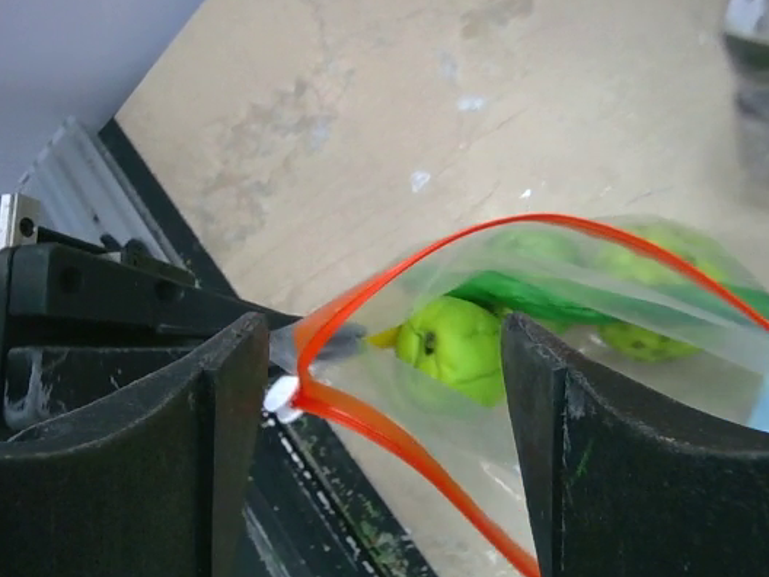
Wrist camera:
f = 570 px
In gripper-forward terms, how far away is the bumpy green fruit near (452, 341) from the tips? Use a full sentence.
The gripper's remaining advance to be level with the bumpy green fruit near (452, 341) is 9.0cm.
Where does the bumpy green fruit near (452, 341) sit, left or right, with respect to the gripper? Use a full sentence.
Horizontally, the bumpy green fruit near (452, 341) is offset from the gripper to the right.
